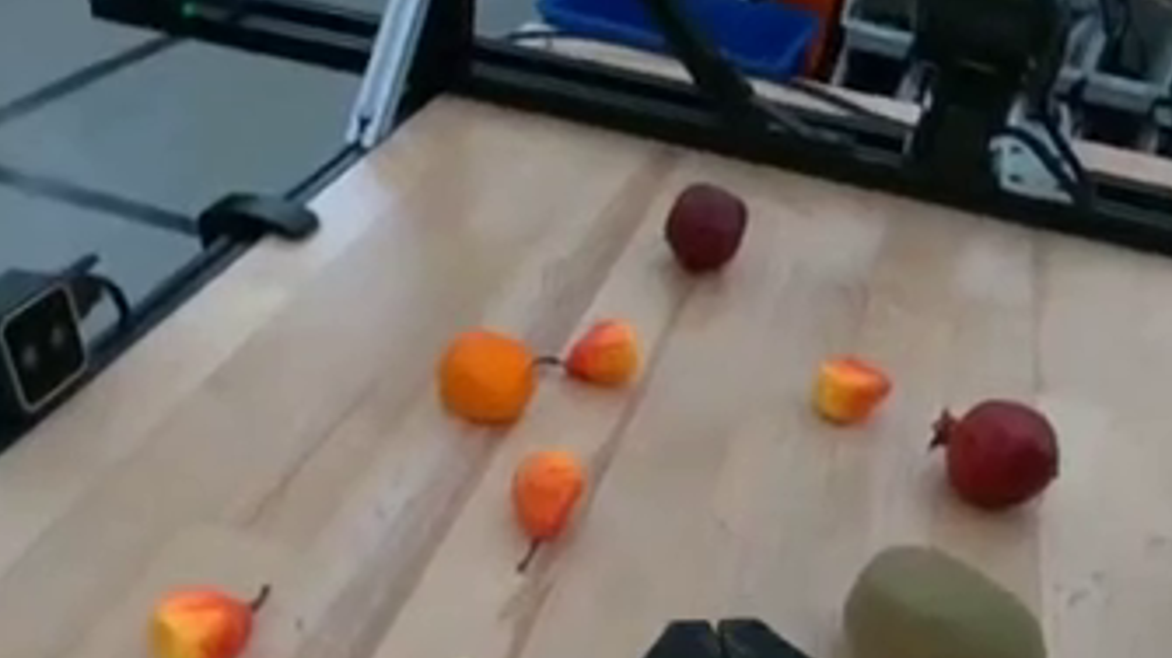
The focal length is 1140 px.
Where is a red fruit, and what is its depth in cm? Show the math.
Position in the image: (1002, 449)
Opposite edges: (947, 466), (1053, 441)
Size in the image = sqrt((1053 - 947)^2 + (466 - 441)^2) = 109 px
Physical size ≈ 4.5 cm
Distance = focal length * physical size / size in the image = 1140 * 4.5 / 109 = 47.1 cm
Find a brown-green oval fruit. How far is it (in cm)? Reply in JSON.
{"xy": [949, 642], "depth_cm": 38.5}
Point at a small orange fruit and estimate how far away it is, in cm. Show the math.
Position in the image: (491, 383)
Opposite edges: (439, 376), (533, 376)
Size in the image = 533 - 439 = 94 px
Physical size ≈ 4.2 cm
Distance = focal length * physical size / size in the image = 1140 * 4.2 / 94 = 50.9 cm
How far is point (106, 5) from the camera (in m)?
0.850
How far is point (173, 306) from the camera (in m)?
0.557
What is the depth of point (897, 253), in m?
0.693
